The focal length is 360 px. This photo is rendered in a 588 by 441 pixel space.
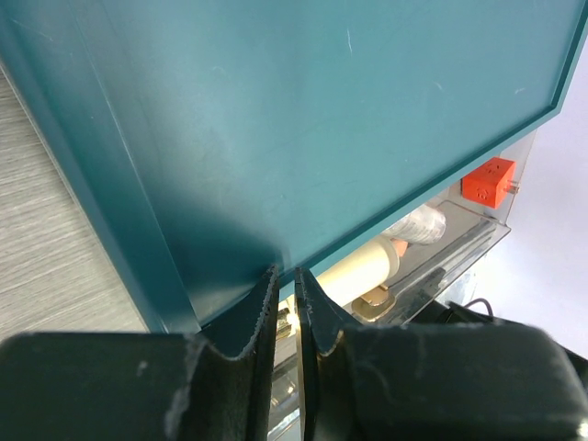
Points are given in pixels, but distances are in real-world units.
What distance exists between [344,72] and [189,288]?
0.315 feet

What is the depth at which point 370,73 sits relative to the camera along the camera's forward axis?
140 millimetres

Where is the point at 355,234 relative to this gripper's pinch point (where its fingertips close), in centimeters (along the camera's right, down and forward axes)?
(3.3, -1.2, 2.8)

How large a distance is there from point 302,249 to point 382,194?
5.2 centimetres

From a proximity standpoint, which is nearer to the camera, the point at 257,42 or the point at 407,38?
the point at 257,42

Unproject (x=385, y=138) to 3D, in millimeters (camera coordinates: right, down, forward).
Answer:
(41, -38, 163)

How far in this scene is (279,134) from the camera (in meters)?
0.13

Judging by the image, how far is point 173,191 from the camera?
0.11 metres

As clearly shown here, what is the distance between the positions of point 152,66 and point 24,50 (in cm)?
2.7

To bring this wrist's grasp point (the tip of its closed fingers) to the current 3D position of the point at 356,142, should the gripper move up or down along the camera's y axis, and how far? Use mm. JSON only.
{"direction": "up", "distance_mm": 52}

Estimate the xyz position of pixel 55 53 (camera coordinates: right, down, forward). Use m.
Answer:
(-0.051, -0.036, 0.076)

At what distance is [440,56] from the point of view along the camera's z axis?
0.16m

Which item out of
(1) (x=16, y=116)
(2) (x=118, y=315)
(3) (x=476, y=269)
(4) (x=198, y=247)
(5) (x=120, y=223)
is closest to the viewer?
(5) (x=120, y=223)

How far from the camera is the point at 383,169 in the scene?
0.566 ft

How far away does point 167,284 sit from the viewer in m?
0.12

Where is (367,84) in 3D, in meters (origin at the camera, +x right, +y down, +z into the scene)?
(0.028, -0.054, 0.141)

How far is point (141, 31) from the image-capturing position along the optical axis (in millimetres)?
86

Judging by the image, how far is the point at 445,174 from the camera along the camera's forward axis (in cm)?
21.1

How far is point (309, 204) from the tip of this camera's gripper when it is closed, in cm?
2.7

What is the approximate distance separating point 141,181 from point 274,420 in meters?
0.53

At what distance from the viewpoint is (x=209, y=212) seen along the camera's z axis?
4.76 inches

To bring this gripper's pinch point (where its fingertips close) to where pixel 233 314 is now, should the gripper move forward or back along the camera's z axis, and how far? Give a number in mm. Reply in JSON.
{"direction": "back", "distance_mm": 58}

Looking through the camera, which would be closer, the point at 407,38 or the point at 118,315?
the point at 407,38

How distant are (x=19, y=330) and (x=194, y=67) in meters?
0.26

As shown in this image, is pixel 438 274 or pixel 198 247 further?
pixel 438 274

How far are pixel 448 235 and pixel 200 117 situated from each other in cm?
64.5

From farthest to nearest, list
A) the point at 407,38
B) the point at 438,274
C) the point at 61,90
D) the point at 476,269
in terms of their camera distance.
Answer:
the point at 476,269, the point at 438,274, the point at 407,38, the point at 61,90
